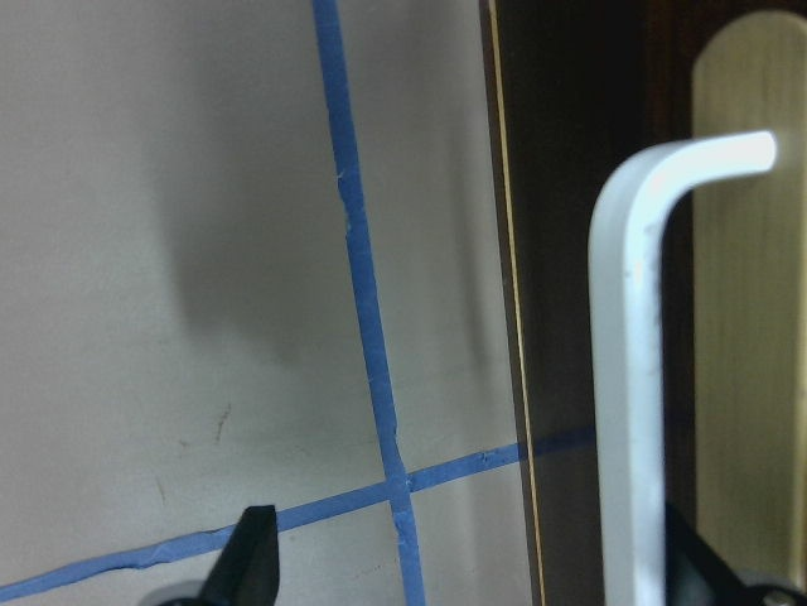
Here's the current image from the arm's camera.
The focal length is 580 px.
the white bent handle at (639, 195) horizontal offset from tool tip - Right: 0.036 m.
